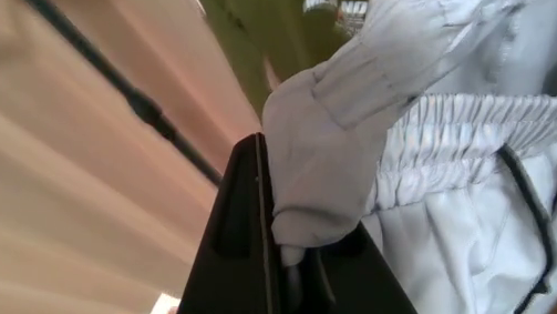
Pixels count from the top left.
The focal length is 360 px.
point (32, 306) distance from viewpoint:
97.0 centimetres
sensor-to-point (206, 6) distance:
57.1 centimetres
point (241, 105) depth (from camera):
81.6 centimetres
point (281, 29) distance from point (32, 306):
104.2 centimetres
point (54, 289) distance to camera:
96.1 centimetres
